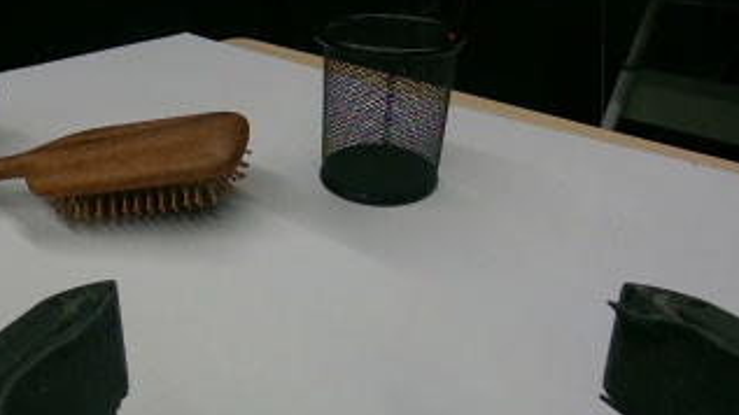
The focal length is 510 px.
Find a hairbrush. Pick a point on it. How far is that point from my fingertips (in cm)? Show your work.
Where the fingertips would meet: at (358, 297), depth: about 11.2 cm
Hairbrush: at (94, 157), depth: about 28.5 cm
Forward = object depth - fingertip depth = 28.5 - 11.2 = 17.3 cm
Right of the fingertips: about -13.5 cm
Down from the fingertips: about -6.8 cm
Distance = sqrt(forward^2 + right^2 + down^2) = sqrt(17.3^2 + (-13.5)^2 + (-6.8)^2) = 23.0 cm
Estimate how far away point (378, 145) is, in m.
0.305
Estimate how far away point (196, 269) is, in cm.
27.5
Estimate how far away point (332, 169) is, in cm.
33.6
